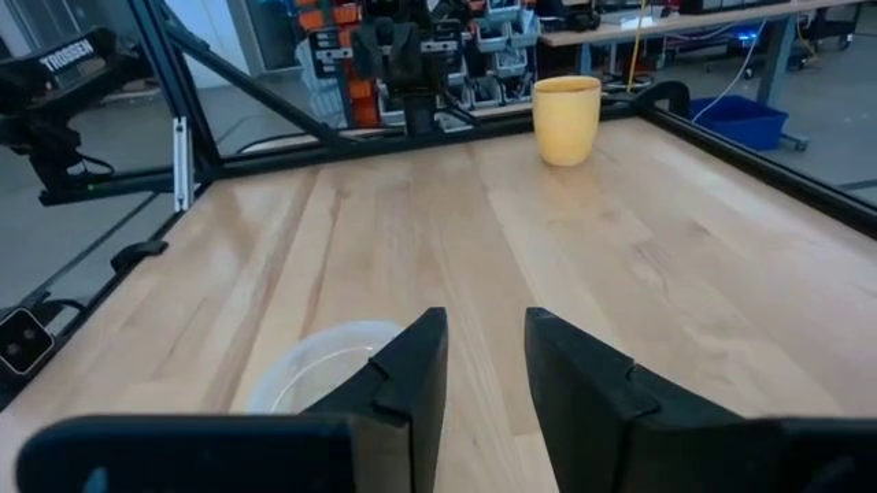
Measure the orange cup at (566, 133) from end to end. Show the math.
Actual size ≈ 12.2 cm
Edge pixels: (566, 76), (566, 166)
Size in pixels = 166 - 76 = 90 px
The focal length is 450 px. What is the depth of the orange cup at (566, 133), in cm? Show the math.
Depth = focal length * actual size / size in pixels = 450 * 12.2 / 90 = 61.0 cm
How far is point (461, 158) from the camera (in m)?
0.681
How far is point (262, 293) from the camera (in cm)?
43.5
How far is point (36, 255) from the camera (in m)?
2.644
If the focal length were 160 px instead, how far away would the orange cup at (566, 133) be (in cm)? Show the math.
Depth = focal length * actual size / size in pixels = 160 * 12.2 / 90 = 21.7 cm
